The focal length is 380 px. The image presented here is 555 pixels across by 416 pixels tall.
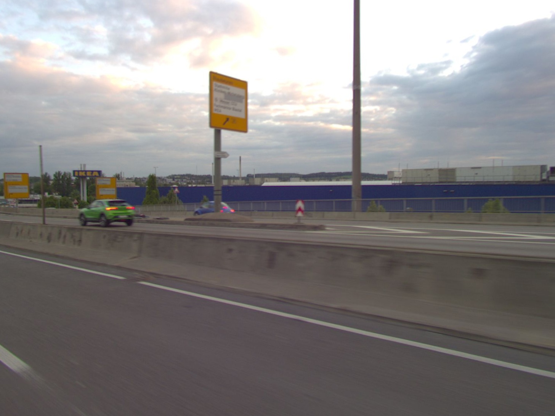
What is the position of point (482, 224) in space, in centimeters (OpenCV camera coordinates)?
(1073, 81, 2089)

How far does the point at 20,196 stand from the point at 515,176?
7234cm

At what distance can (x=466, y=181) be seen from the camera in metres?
63.7

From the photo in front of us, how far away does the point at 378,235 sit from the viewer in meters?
16.1

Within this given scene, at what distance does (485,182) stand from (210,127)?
55.2 m

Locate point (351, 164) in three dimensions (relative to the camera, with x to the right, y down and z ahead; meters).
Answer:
(5.99, -3.44, 31.46)

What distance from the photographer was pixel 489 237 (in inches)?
557

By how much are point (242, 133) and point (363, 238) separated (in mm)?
10875

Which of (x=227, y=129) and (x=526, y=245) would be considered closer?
(x=526, y=245)

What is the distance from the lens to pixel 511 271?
463 centimetres

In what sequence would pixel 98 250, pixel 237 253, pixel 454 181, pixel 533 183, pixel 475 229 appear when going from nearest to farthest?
pixel 237 253
pixel 98 250
pixel 475 229
pixel 533 183
pixel 454 181

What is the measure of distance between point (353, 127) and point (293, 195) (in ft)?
125

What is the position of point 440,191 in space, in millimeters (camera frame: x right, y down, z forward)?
(22348, -2308, 54306)

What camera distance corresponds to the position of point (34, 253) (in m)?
12.1

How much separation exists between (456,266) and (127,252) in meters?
7.62

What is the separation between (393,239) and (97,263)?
9.81 metres

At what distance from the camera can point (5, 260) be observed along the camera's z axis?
11.3 m

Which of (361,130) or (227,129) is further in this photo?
(361,130)

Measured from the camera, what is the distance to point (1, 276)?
27.8 ft

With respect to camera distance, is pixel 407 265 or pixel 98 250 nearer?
pixel 407 265

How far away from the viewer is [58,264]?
10.2 metres

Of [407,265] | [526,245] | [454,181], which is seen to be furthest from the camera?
[454,181]

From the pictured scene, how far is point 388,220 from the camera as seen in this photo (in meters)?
24.3
